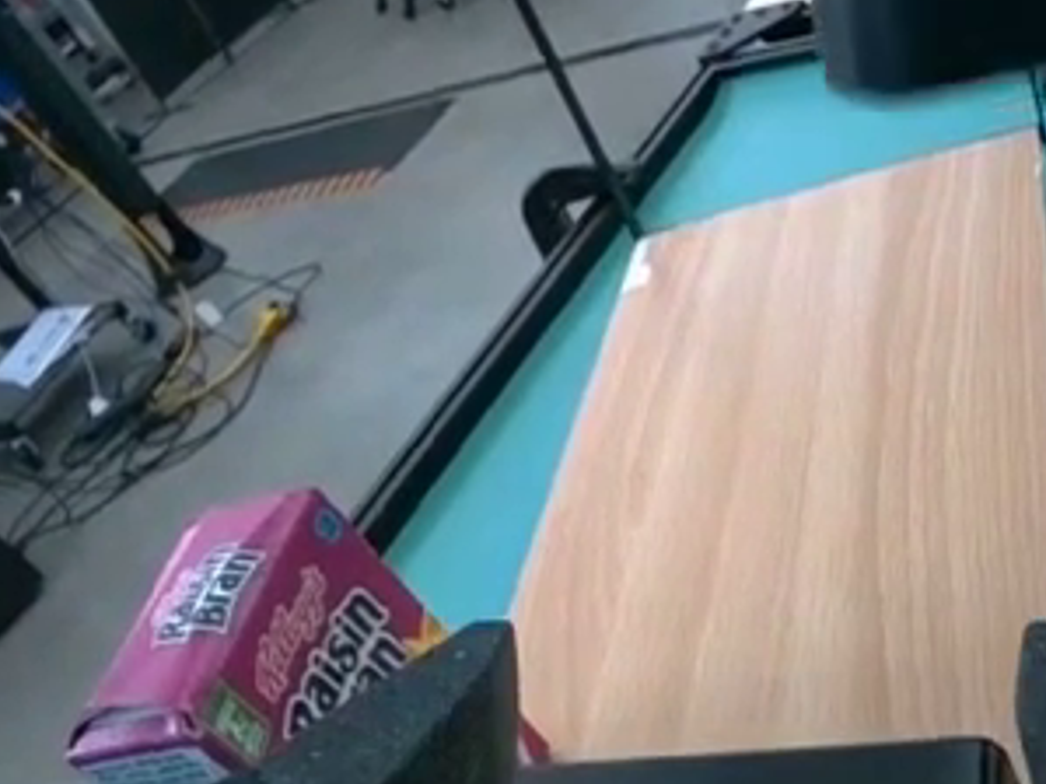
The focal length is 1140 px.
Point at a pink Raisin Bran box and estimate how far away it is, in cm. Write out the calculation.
Pixel: (281, 621)
Opposite edges: (67, 749), (369, 547)
Size in pixels = sqrt((369 - 67)^2 + (749 - 547)^2) = 363 px
Real size: about 8.1 cm
Depth = focal length * real size / size in pixels = 1140 * 8.1 / 363 = 25.4 cm
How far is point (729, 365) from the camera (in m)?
0.456
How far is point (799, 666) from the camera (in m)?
0.332
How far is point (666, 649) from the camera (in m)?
0.360
